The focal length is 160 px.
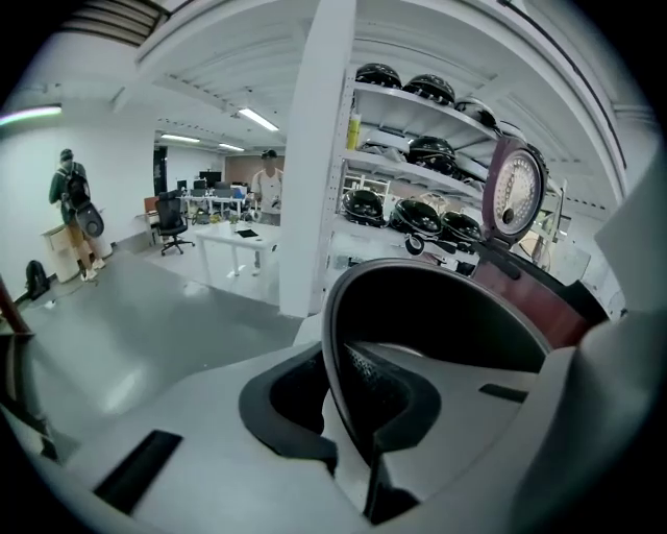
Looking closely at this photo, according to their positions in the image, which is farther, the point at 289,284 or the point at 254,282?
the point at 254,282

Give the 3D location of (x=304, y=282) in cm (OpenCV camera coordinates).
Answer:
(-18.7, 11.0, 105.7)

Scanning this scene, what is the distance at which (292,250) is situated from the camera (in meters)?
0.95

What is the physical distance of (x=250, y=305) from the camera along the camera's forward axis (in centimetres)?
121.7

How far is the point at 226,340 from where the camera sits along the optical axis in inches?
34.80

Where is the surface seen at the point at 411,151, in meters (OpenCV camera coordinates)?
(0.490, -0.711, 0.792)

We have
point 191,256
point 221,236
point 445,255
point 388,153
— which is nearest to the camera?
point 388,153

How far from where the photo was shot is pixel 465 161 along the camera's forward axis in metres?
0.73

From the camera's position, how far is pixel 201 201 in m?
4.10

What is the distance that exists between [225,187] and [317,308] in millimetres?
4891

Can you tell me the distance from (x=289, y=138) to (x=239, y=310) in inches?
48.94

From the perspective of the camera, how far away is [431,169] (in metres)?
0.73

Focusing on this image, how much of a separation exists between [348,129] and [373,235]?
0.65m

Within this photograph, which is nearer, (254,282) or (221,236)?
(221,236)

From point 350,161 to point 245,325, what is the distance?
1.37 meters

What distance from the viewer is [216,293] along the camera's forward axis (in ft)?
4.07

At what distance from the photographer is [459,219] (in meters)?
0.98

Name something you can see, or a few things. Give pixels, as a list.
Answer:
- pot (449, 314)
